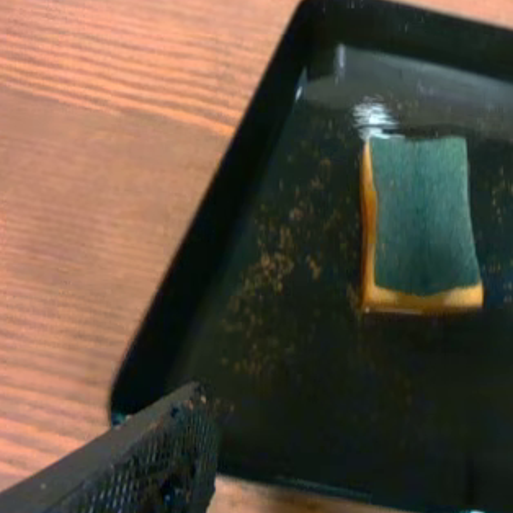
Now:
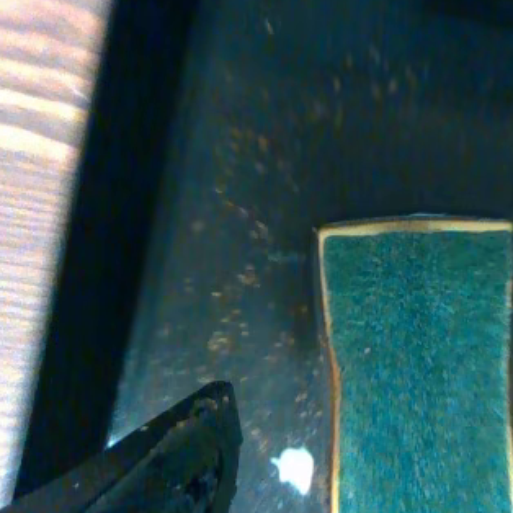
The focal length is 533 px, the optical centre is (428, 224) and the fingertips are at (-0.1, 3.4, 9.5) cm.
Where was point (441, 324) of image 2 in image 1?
[431, 175]
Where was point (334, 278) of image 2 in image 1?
[375, 149]
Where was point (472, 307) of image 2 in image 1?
[447, 167]
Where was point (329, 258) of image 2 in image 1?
[372, 144]
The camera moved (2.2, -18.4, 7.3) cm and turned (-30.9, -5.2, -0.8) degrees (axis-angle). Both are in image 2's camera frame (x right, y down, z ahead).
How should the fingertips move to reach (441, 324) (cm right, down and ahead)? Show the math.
Match in image 1: (431, 175)
Lens distortion: small
Without the rotation = (431, 175) rotated by (30.9, 5.2, 0.8) degrees = (491, -166)
Shift in y = -166 - 324 = -490 px
Pixels from centre = -166 - 224 = -390 px
Depth = (focal length · move down - pixels from centre · move ahead) / shift = (533 · (-18.4) - (-390) · 7.3) / (-490) = (-9807.2 - (-2847)) / (-490) = -6960.2 / (-490) = 14.2 cm
Right of the camera = (x - centre x) · depth / focal length = (441 - 428) · 14.2 / 533 = 0.3 cm
Down from the camera = (y - centre y) · depth / focal length = (324 - 224) · 14.2 / 533 = 2.7 cm
Offset = (right, down, depth) - fingertips = (0.3, 2.7, 14.2) - (-0.1, 3.4, 9.5) = (0.4, -0.7, 4.7) cm
Is that point where the fingertips would close? no
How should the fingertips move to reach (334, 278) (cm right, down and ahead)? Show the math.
Match in image 1: (375, 149)
Lens distortion: small
Without the rotation = (375, 149) rotated by (30.9, 5.2, 0.8) degrees = (421, -205)
Shift in y = -205 - 278 = -483 px
Pixels from centre = -205 - 224 = -429 px
Depth = (focal length · move down - pixels from centre · move ahead) / shift = (533 · (-18.4) - (-429) · 7.3) / (-483) = (-9807.2 - (-3131.7)) / (-483) = -6675.5 / (-483) = 13.8 cm
Right of the camera = (x - centre x) · depth / focal length = (334 - 428) · 13.8 / 533 = -2.4 cm
Down from the camera = (y - centre y) · depth / focal length = (278 - 224) · 13.8 / 533 = 1.4 cm
Offset = (right, down, depth) - fingertips = (-2.4, 1.4, 13.8) - (-0.1, 3.4, 9.5) = (-2.3, -2.0, 4.3) cm
Is that point where the fingertips would close? no
